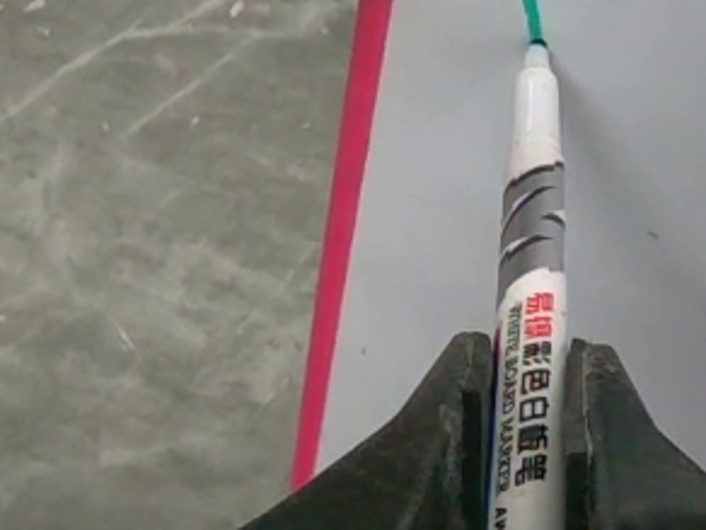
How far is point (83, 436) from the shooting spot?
14.74 inches

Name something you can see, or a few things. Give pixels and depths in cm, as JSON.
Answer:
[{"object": "green whiteboard marker", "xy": [530, 233], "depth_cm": 15.2}]

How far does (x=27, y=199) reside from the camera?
0.387 meters

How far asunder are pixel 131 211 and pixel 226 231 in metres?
0.032

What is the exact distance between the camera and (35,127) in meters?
0.391

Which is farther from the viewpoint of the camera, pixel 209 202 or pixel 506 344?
pixel 209 202

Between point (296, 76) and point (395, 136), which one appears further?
point (296, 76)

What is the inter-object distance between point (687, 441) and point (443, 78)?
138mm

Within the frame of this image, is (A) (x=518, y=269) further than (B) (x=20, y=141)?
No

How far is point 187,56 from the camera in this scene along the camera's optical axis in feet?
1.305

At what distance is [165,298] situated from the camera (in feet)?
1.257

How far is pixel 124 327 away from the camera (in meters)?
0.381

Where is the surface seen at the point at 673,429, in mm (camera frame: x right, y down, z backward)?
(89, 46, -283)

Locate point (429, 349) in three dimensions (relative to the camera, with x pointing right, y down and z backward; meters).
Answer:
(0.020, 0.021, -0.267)

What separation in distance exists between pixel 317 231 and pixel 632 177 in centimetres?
18.1

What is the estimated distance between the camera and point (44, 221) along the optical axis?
0.386 metres

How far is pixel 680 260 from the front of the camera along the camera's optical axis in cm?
23.9

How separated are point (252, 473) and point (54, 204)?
0.114m
